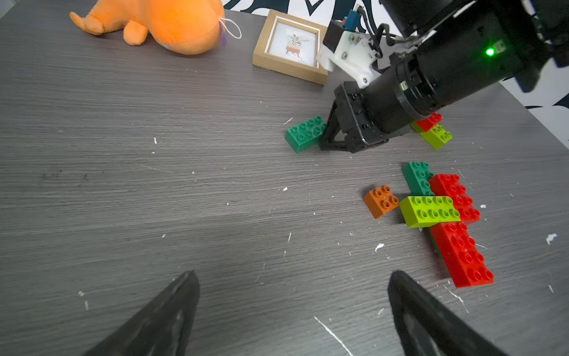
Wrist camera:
In the camera image, which way does the gripper travel when it goes straight from the dark green lego brick @ x=305, y=133 over to the lime brick @ x=429, y=211: left or right?
right
Suppose someone mistakenly exchanged the positions of the dark green lego brick @ x=305, y=133 and the lime brick @ x=429, y=211. Would the dark green lego brick @ x=305, y=133 end up on the right or left of the lime brick @ x=429, y=211 from this camera's view?
right
Moving the loose orange-brown square brick @ x=380, y=201 which way, right or left, would make it more off-centre in the picture?
right
